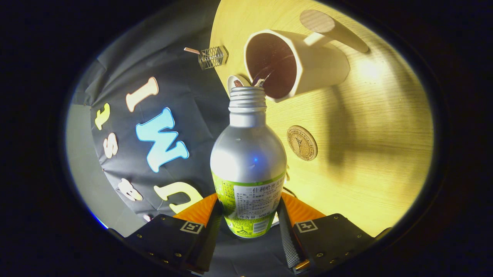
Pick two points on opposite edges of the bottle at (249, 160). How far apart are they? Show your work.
Actual size ~ 5.9 cm
Endpoints: (211, 171), (285, 151)
Size in pixels = sqrt((285 - 211)**2 + (171 - 151)**2) = 77 px
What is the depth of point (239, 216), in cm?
9.9
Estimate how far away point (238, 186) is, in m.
0.08
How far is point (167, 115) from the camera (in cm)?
61.0
